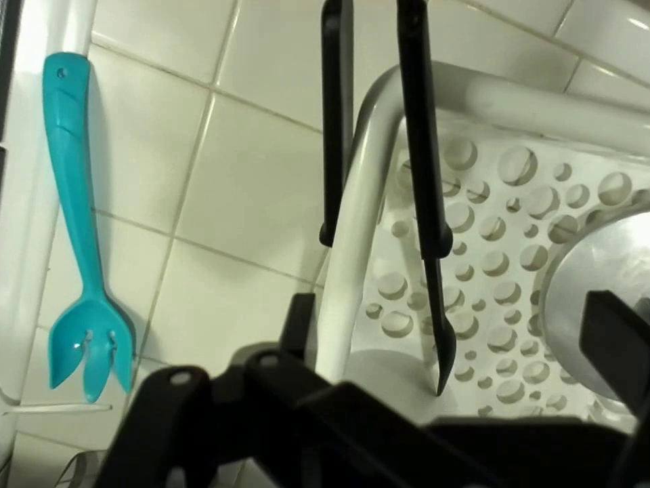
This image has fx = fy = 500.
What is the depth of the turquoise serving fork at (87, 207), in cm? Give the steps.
True size ≈ 26.2 cm
Edge pixels: (84, 58), (91, 401)
Apparent size = sqrt((91 - 84)^2 + (401 - 58)^2) = 343 px
Depth = focal length * true size / apparent size = 500 * 26.2 / 343 = 38.2 cm
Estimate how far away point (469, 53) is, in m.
0.333
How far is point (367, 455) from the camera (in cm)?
7.9
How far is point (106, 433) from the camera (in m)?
0.436
